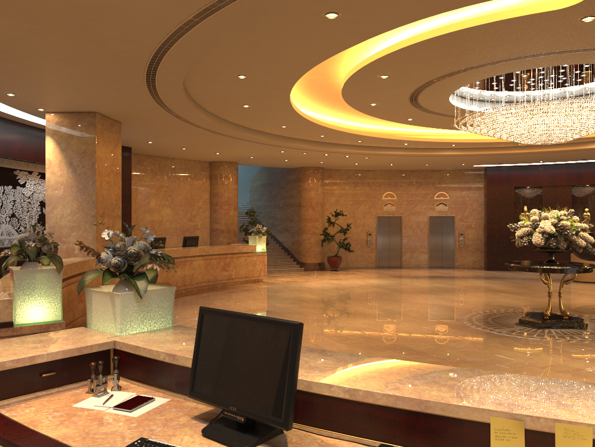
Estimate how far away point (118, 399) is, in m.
2.51
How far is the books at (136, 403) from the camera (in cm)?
247.2
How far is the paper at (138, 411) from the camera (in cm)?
246.9
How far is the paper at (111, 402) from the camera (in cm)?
254.8
